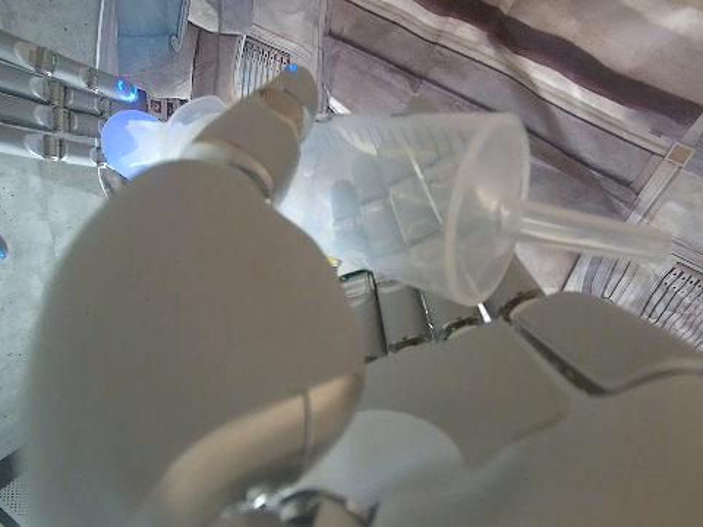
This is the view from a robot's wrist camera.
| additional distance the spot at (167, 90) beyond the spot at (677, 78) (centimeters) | 44.4 |
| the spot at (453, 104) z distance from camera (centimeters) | 49.1 |
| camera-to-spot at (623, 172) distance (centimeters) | 45.6 |
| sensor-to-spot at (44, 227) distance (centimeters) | 91.0 |
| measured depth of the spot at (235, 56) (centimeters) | 70.5 |
